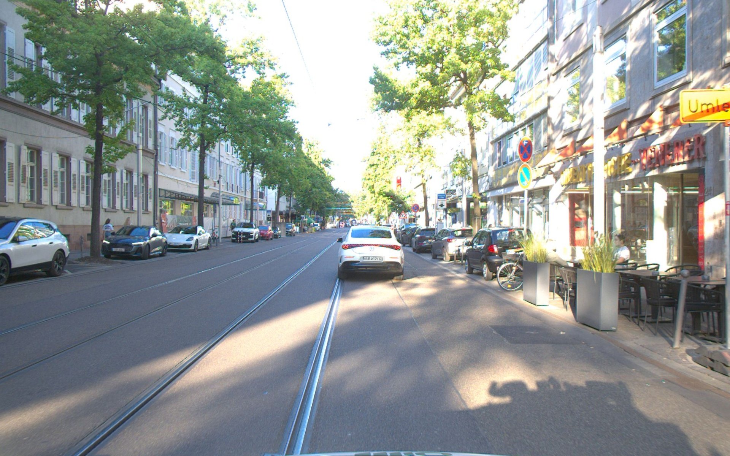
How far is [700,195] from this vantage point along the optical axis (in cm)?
1539

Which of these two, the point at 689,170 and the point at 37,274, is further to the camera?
the point at 37,274

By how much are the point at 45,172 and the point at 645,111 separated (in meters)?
25.3

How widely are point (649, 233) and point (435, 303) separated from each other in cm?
938

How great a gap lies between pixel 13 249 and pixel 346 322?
451 inches

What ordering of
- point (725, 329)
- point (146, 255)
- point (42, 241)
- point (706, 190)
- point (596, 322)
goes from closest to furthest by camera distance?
point (725, 329) → point (596, 322) → point (706, 190) → point (42, 241) → point (146, 255)

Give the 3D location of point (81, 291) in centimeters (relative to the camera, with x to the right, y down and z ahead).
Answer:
(-644, 142, 1364)

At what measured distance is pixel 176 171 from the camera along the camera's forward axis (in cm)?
4923

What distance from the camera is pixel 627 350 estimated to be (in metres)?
7.81

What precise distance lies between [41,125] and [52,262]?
12164 millimetres

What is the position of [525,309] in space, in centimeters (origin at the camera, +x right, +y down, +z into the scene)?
(290, 153, 1150)

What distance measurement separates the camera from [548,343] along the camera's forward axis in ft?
26.9

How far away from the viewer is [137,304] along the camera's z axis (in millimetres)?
11419

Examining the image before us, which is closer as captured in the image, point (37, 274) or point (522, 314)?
point (522, 314)

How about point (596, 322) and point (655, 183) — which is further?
point (655, 183)

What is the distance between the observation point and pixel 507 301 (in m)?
13.1

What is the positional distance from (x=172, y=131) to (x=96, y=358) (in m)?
44.0

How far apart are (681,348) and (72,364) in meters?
7.20

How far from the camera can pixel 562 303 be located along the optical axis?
12449 millimetres

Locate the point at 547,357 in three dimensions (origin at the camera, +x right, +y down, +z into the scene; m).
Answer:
(2.10, 1.50, 7.28)

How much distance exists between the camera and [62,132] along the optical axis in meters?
30.1

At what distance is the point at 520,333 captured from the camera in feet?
29.1

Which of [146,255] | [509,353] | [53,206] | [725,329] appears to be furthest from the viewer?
[53,206]
